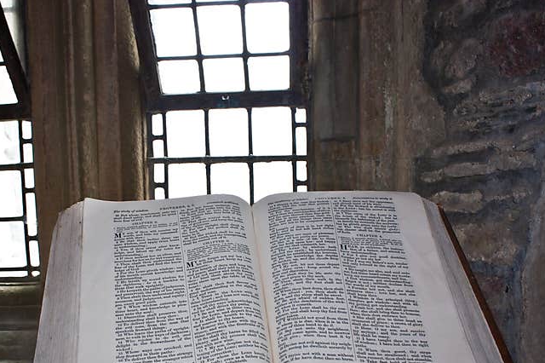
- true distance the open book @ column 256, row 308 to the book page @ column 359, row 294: 11.2 centimeters
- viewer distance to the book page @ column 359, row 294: 71.0 centimeters
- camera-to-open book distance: 69.9 centimeters
